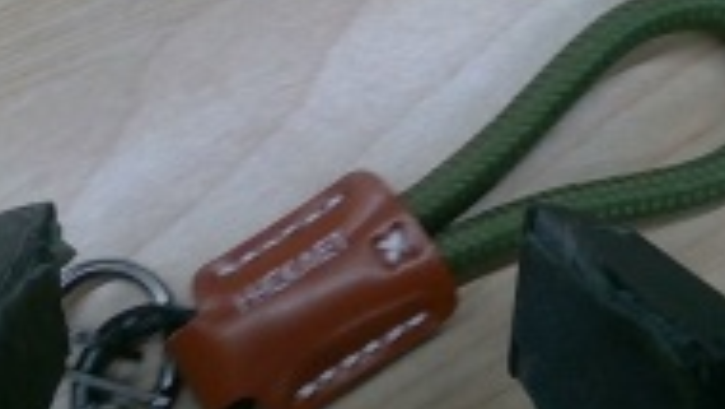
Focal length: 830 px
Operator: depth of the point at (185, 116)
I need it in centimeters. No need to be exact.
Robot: 13
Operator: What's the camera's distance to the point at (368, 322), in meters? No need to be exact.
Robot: 0.12
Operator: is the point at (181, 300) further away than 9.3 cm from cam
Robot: yes
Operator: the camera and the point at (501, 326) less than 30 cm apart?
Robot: yes
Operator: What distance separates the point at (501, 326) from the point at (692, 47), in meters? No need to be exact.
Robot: 0.05
